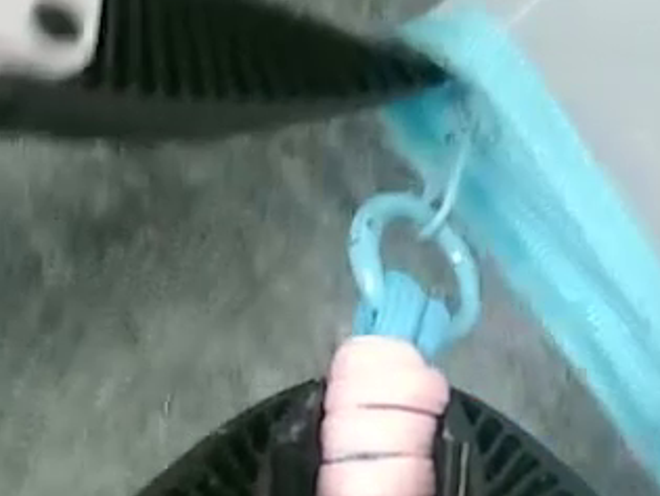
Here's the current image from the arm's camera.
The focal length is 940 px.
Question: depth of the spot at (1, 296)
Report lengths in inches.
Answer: 9.5 in

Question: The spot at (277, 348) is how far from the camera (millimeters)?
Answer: 242 mm

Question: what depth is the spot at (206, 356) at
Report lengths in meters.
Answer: 0.241 m

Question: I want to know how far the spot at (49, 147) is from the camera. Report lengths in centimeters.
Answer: 24.6 cm

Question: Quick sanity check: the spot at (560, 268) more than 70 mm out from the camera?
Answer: Yep

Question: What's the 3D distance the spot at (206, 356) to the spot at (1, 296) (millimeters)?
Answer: 51 mm

